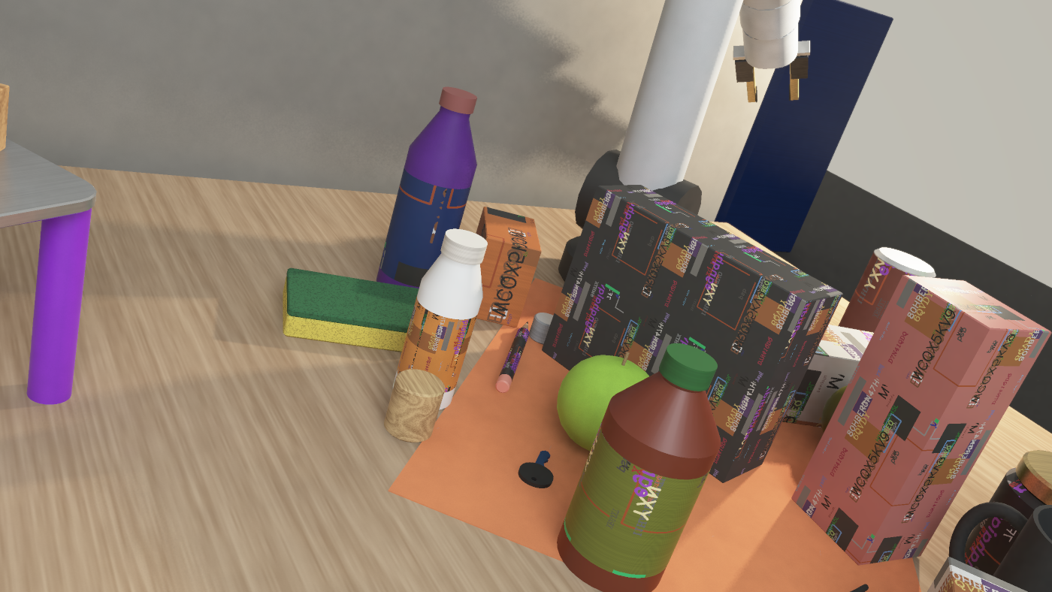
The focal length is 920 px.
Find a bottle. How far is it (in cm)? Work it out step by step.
Pixel: (642, 476)
Opposite edges: (593, 444), (699, 491)
Size in the image = sqrt((699 - 593)**2 + (491 - 444)**2) = 116 px
Actual size ~ 6.5 cm
Distance = focal length * actual size / size in the image = 920 * 6.5 / 116 = 51.6 cm
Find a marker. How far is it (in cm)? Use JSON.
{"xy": [512, 359], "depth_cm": 74.9}
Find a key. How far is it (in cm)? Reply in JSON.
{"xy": [536, 472], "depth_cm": 62.8}
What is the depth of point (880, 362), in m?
0.637
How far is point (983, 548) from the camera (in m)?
0.662
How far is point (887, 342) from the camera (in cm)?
63.2
